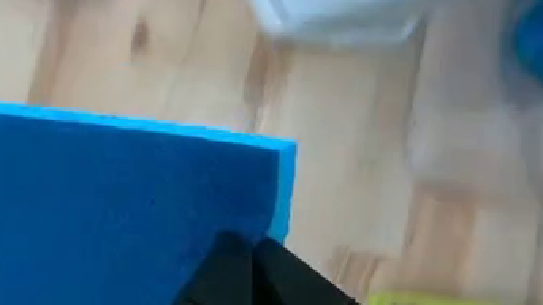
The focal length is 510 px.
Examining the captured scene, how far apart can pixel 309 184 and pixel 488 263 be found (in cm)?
12.6

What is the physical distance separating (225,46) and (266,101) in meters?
0.04

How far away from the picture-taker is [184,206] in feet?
0.35

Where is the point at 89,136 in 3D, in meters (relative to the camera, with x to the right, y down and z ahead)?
(-0.042, -0.004, 0.114)

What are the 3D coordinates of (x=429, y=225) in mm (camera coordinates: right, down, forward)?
(95, 45, 323)

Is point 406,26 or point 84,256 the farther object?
point 406,26

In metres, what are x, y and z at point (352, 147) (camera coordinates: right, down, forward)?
(0.047, -0.003, 0.315)

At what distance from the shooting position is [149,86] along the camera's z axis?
29.0 centimetres

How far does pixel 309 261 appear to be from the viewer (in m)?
0.30

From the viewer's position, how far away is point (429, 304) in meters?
0.31

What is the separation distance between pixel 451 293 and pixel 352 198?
0.282 ft

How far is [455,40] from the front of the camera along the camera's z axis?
341 millimetres

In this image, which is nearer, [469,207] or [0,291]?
[0,291]

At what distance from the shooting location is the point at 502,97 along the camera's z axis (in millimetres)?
347

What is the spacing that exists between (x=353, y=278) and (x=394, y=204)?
0.170 ft

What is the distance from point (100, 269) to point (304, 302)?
6.3 centimetres

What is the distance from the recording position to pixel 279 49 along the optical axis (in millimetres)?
309

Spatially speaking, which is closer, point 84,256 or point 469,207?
point 84,256

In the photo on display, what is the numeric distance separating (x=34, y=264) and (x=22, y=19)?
0.21 m

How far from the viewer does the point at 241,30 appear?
1.003 feet

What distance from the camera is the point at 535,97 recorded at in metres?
0.35
